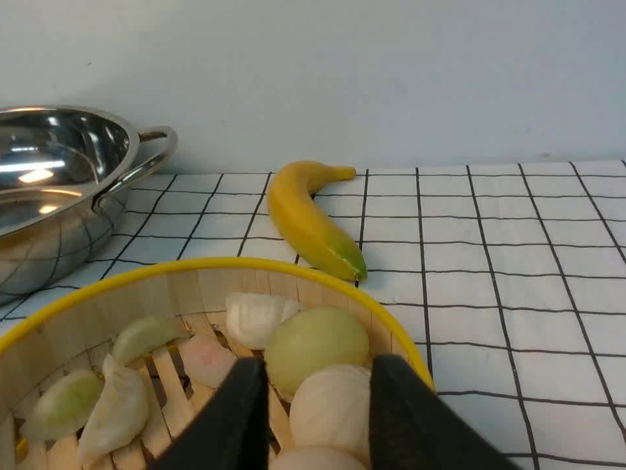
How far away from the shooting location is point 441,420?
8.9cm

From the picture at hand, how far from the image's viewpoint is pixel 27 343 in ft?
0.952

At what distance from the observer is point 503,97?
0.537 meters

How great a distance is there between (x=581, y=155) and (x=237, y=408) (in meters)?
0.553

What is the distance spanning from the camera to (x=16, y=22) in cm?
52.6

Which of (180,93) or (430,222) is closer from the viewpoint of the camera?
(430,222)

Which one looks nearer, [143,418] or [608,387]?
[143,418]

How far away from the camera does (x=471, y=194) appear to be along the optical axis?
1.712 ft

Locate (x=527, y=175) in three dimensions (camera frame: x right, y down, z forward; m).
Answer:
(0.195, -0.054, 0.548)

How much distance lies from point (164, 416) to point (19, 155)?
36.2 cm

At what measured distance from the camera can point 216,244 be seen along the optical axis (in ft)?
1.541

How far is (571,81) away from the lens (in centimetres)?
52.6

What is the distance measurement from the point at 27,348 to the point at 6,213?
280 mm

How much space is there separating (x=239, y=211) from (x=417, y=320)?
210mm

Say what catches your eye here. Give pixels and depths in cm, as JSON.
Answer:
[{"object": "steamer", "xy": [162, 269], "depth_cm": 34.1}]

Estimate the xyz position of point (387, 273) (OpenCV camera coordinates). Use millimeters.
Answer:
(53, 27, 421)

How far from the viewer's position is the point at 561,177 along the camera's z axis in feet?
1.778

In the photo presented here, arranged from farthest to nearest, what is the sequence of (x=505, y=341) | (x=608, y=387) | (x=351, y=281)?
(x=351, y=281)
(x=505, y=341)
(x=608, y=387)
